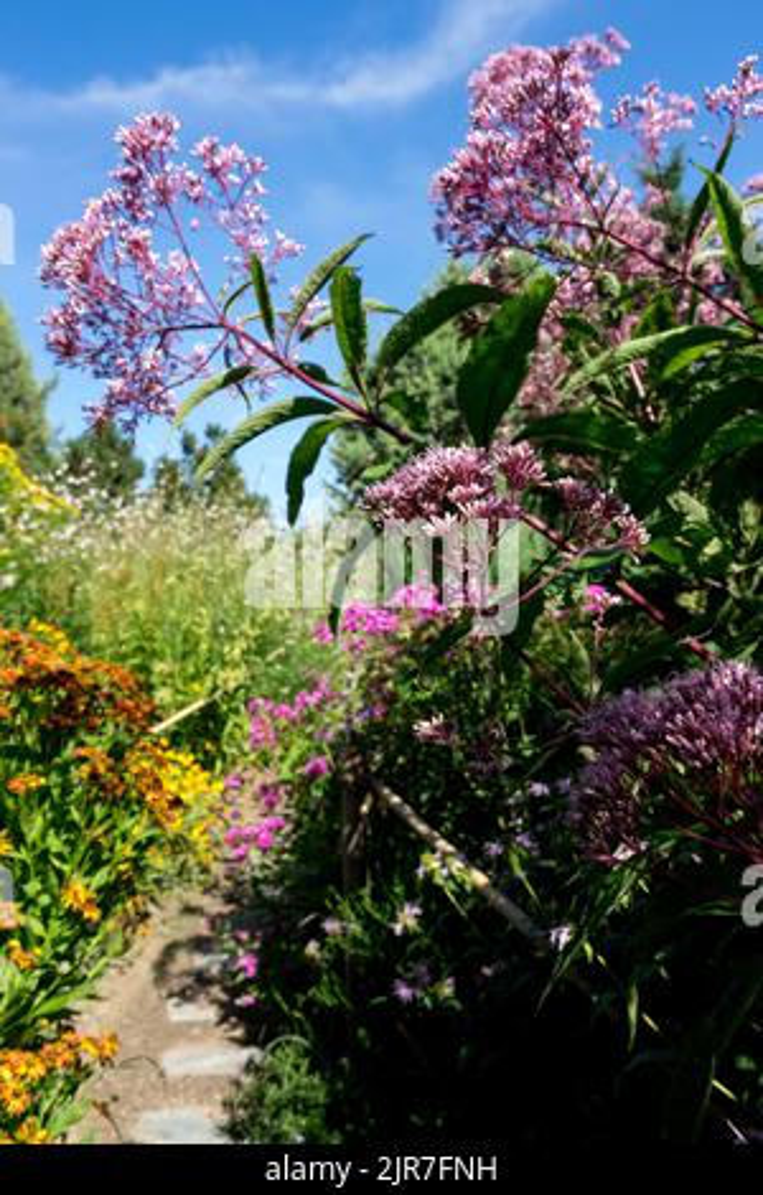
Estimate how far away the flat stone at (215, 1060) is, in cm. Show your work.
Opposite edges: (162, 1054), (257, 1053)
Actual span ≈ 33.0 cm
Span in the image = √((257 − 162)² + (1054 − 1053)²) = 95 px
Focal length ≈ 940 px
Distance from the camera = focal length × actual span / span in the image = 940 × 33.0 / 95 = 326.5 cm
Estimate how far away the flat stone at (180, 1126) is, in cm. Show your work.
Opposite edges: (132, 1137), (226, 1135)
Actual span ≈ 29.1 cm
Span in the image = √((226 − 132)² + (1137 − 1135)²) = 94 px
Distance from the camera = focal length × actual span / span in the image = 940 × 29.1 / 94 = 291.0 cm
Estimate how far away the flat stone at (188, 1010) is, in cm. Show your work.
Opposite edges: (166, 1010), (217, 1013)
Actual span ≈ 19.4 cm
Span in the image = √((217 − 166)² + (1013 − 1010)²) = 51 px
Distance from the camera = focal length × actual span / span in the image = 940 × 19.4 / 51 = 357.6 cm
